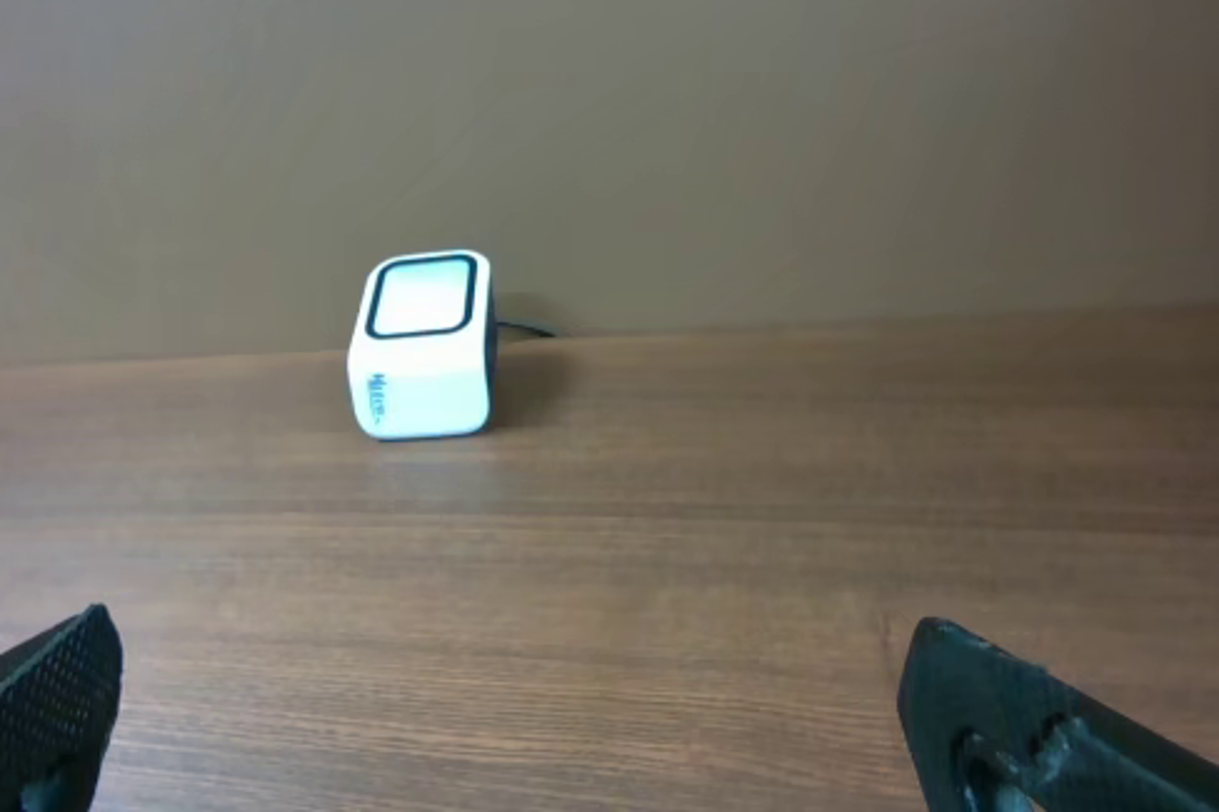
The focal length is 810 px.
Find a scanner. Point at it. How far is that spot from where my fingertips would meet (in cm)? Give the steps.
Where the fingertips would meet: at (510, 657), depth ~ 9.5 cm
Scanner: at (425, 348), depth ~ 50.8 cm
Ahead = object depth - fingertip depth = 50.8 - 9.5 = 41.3 cm
Right of the fingertips ~ -5.4 cm
Down from the fingertips ~ -4.2 cm
Straight-line distance = sqrt(ahead**2 + right**2 + down**2) = sqrt(41.3**2 + (-5.4)**2 + (-4.2)**2) = 41.9 cm
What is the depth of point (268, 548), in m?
0.441
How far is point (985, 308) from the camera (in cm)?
57.3
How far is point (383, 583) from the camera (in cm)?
40.1
